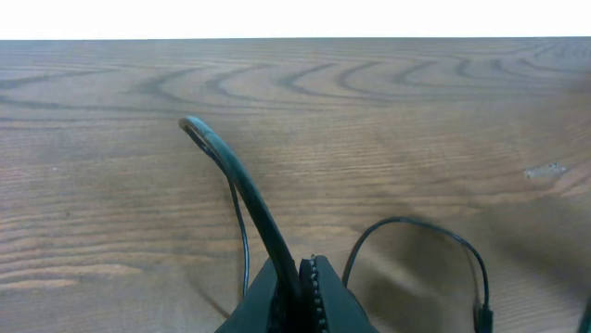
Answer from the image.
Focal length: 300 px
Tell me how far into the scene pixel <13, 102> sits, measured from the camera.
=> 38.3 centimetres.
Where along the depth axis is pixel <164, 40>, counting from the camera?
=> 47.2 centimetres.
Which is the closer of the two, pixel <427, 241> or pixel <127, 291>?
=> Pixel <127, 291>.
